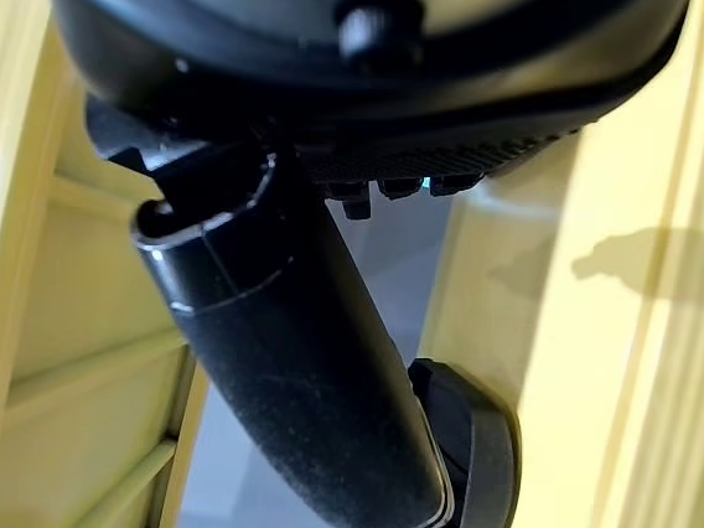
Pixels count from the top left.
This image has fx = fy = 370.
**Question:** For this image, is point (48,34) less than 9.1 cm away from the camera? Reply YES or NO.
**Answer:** NO

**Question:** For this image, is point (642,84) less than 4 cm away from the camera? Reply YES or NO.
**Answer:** NO

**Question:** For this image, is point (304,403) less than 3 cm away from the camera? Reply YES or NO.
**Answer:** NO

